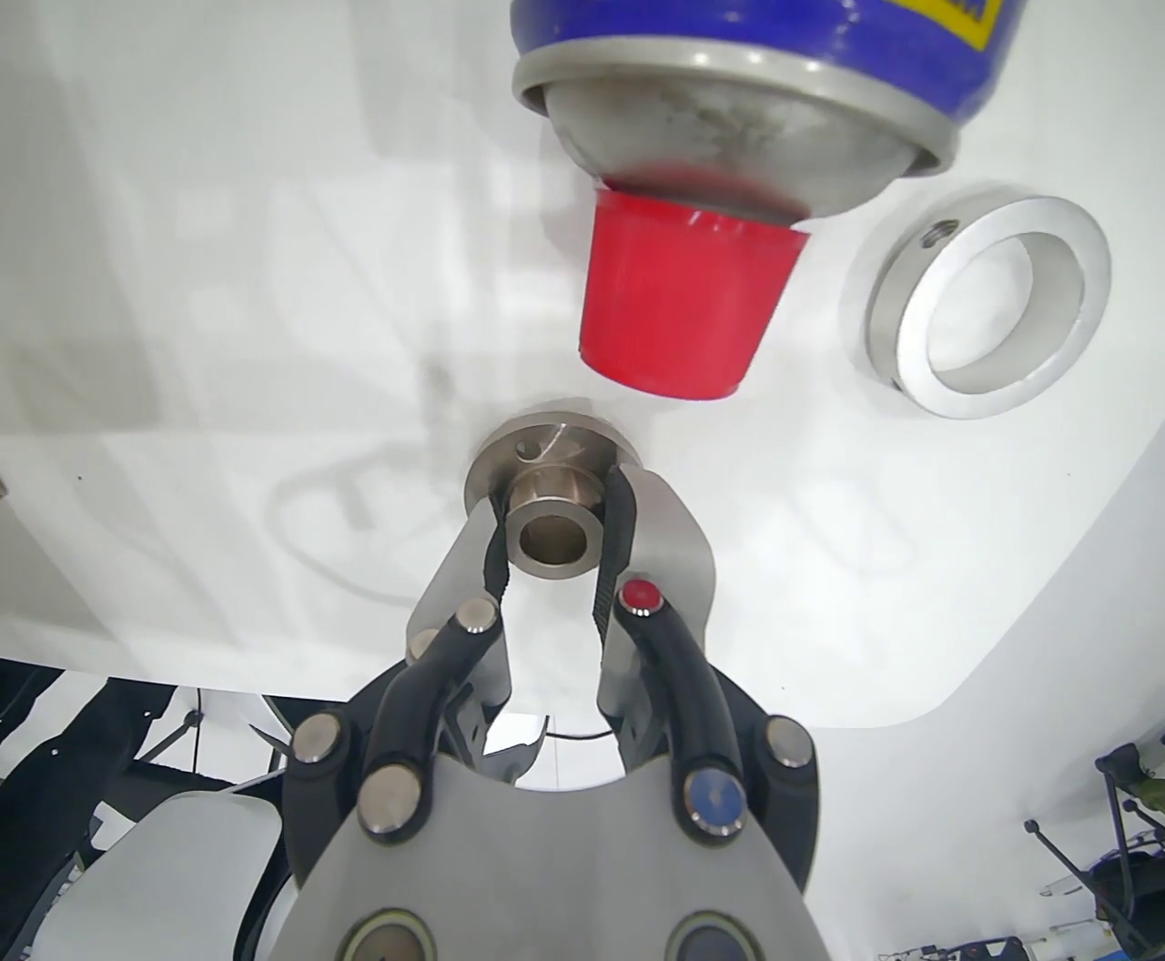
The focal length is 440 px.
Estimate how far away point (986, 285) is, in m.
0.102
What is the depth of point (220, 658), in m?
0.224
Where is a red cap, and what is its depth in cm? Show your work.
Position in the image: (685, 288)
Endpoints: (662, 395), (703, 210)
Span in the image = √((703 - 662)² + (395 - 210)²) = 189 px
Real span ≈ 2.9 cm
Depth = focal length × real span / span in the image = 440 × 2.9 / 189 = 6.8 cm
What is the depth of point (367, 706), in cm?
7.8
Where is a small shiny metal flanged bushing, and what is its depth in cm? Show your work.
Position in the image: (548, 465)
Endpoints: (514, 563), (575, 414)
Span in the image = √((575 - 514)² + (563 - 414)²) = 161 px
Real span ≈ 4.7 cm
Depth = focal length × real span / span in the image = 440 × 4.7 / 161 = 12.8 cm
